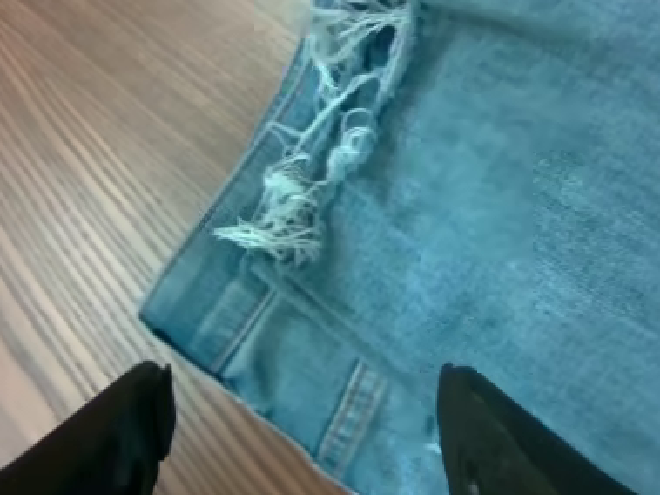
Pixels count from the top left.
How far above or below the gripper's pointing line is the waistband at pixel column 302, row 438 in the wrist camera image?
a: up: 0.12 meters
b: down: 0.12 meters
b
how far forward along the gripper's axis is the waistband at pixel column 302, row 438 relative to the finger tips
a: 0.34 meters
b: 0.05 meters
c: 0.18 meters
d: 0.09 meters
d
